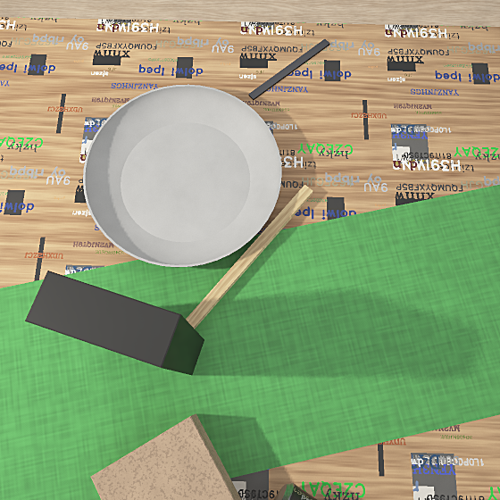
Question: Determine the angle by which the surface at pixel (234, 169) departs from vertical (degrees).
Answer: About 90°.

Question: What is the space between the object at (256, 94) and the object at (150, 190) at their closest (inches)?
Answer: About 1.3 inches.

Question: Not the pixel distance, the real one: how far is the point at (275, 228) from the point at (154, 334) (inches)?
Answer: About 8.8 inches.

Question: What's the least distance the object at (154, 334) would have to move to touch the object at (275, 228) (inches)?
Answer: About 0.2 inches.

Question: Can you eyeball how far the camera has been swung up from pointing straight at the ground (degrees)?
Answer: About 16°.

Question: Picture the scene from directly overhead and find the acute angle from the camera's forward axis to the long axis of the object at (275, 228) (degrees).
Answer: About 41°.

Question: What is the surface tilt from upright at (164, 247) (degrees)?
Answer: About 65°.

